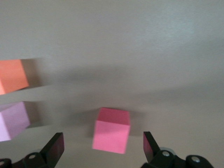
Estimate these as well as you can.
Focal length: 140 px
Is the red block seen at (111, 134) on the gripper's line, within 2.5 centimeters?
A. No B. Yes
A
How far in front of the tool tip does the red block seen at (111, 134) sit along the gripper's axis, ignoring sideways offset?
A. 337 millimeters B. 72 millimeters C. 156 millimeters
B
